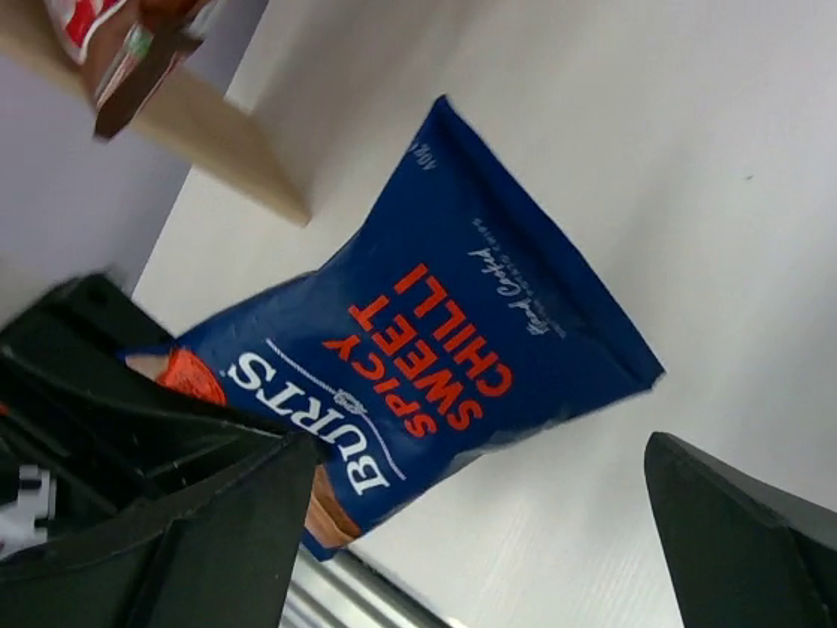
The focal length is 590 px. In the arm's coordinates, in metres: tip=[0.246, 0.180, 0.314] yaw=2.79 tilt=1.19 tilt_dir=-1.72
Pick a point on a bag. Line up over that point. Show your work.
Bag: pixel (456, 332)
Going straight down, the gripper lands at: (673, 494)
Gap right in the image: about -0.023 m
Gap up in the image: about 0.043 m
Image right, in the arm's axes = (cos(yaw), sin(yaw)) = (cos(2.79), sin(2.79)) = (-0.939, 0.344)
Image up, in the arm's axes = (-sin(yaw), cos(yaw)) = (-0.344, -0.939)
Move = gap right * image right + gap up * image up = -0.023 * (-0.939, 0.344) + 0.043 * (-0.344, -0.939) = (0.007, -0.048) m
Target = tip + move = (0.246, 0.180) + (0.007, -0.048) = (0.253, 0.132) m
Distance to move = sqrt(0.007^2 + (-0.048)^2) = 0.049 m
Lined up already (within 0.02 m)? 0.049 >= 0.02, so no
